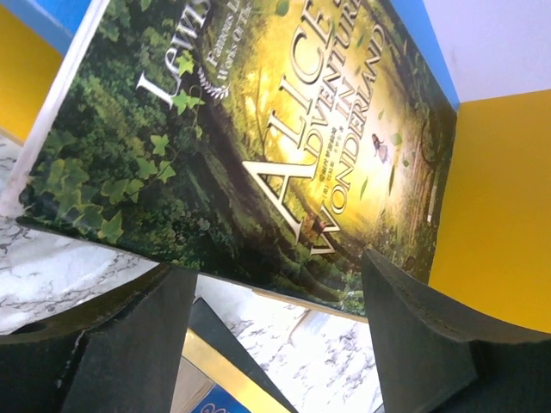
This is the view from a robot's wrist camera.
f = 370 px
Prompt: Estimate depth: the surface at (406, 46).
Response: 0.200m

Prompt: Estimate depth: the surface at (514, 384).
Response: 0.049m

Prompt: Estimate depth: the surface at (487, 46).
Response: 0.453m

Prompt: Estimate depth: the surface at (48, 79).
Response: 0.211m

